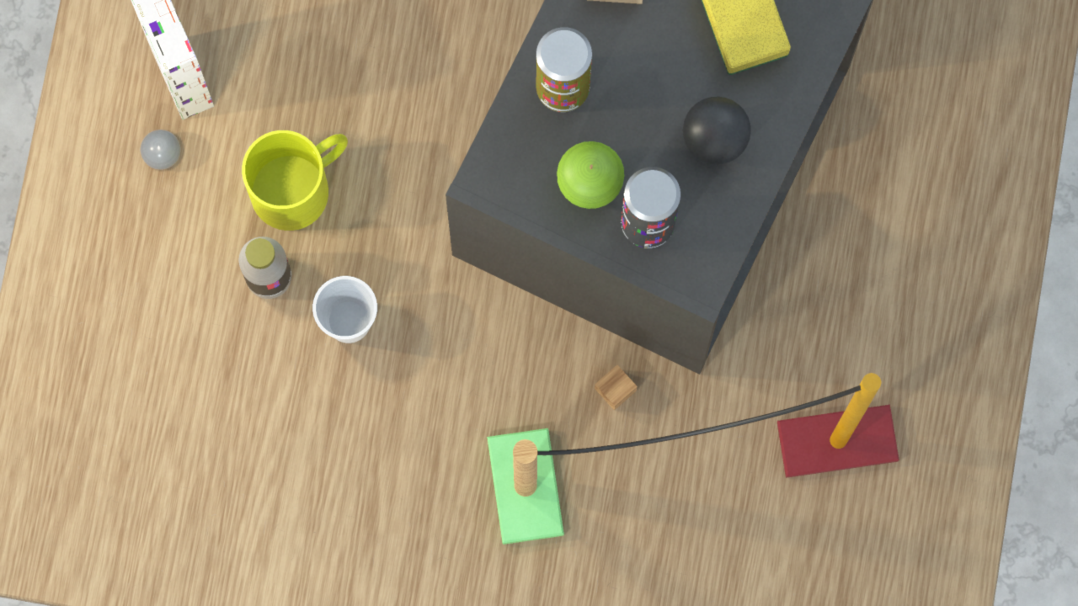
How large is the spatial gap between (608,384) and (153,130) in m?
0.556

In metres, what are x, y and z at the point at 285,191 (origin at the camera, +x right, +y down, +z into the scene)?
(-0.272, -0.119, 3.832)

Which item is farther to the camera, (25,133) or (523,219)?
(25,133)

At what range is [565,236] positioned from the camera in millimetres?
3517

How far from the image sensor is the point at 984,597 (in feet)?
12.327

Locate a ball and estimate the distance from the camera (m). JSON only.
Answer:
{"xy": [717, 130], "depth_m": 3.470}

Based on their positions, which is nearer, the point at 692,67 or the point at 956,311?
the point at 692,67

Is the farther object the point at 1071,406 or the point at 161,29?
the point at 1071,406

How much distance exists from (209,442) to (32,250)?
28.3 centimetres

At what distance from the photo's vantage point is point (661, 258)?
11.527 ft

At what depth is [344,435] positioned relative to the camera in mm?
3787

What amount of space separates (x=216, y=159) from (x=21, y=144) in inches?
37.66

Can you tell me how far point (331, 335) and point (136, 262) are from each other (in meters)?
0.246

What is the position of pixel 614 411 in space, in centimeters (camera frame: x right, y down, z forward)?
(8.0, 11.5, 379.3)

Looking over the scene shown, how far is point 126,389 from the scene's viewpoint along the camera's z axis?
3796mm

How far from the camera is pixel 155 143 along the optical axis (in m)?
3.802

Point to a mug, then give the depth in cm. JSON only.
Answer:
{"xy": [289, 178], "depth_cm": 383.4}

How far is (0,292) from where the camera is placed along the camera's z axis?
3817 millimetres

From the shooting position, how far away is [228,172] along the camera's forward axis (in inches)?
151.16
